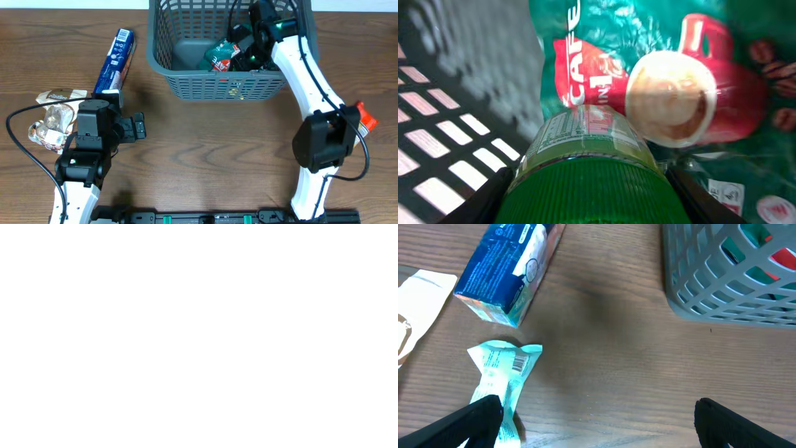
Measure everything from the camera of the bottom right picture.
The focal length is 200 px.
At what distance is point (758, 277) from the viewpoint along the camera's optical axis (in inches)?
6.48

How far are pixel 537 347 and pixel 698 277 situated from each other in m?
0.197

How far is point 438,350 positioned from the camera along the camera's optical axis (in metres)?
0.246

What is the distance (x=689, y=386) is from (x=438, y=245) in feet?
1.322

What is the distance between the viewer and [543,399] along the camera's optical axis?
0.817ft

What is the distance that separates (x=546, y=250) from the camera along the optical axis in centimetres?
26.1

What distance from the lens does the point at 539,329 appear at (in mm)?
270

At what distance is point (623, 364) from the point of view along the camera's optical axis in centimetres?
27.3

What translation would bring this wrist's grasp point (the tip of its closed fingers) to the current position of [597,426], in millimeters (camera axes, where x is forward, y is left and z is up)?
(154, 0, -78)

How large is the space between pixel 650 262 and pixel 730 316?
14.4cm

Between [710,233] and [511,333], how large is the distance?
0.806 ft

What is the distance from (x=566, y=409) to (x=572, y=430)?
25 millimetres

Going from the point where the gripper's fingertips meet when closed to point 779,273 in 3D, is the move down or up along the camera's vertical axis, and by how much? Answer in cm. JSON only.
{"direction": "up", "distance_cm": 8.0}

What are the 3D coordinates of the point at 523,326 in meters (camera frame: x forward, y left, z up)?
(0.269, 0.099, 0.014)

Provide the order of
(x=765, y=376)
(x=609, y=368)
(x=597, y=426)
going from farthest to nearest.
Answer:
1. (x=765, y=376)
2. (x=609, y=368)
3. (x=597, y=426)

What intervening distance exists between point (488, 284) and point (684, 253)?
0.695 feet

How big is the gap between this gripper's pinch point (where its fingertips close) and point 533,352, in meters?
0.167

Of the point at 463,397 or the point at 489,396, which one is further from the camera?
the point at 463,397

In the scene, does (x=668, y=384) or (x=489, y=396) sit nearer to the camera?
(x=489, y=396)

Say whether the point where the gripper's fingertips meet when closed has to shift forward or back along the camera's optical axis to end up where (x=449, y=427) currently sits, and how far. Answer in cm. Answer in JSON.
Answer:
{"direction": "back", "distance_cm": 3.1}

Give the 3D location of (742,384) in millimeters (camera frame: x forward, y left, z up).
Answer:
(289, -208, -70)

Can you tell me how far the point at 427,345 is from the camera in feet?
0.807

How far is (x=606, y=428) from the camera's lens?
0.250 meters

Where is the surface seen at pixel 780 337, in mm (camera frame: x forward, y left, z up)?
(319, -291, -1)

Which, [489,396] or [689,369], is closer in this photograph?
[489,396]

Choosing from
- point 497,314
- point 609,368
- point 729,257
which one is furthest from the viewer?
point 609,368

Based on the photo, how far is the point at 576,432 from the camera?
9.61 inches
